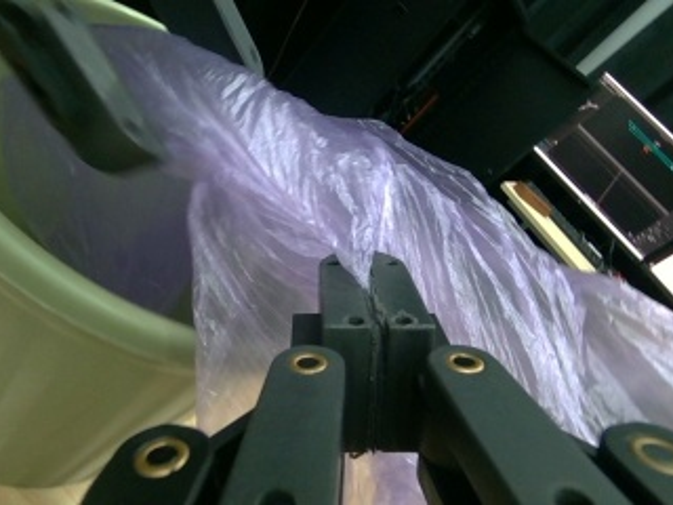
Input: Point to the light green bucket, then give the depth in feet. (Use "skip" if it's out of view.)
Output: x=1, y=356, 0.5 ft
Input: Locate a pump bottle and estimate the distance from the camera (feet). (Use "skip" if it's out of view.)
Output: skip
Input: At which pixel can you see a thin purple plastic bag, and how far away, in feet? (Use "skip" if it's out of view.)
Output: x=419, y=211, 0.4 ft
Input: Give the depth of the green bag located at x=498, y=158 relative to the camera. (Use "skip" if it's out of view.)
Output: skip
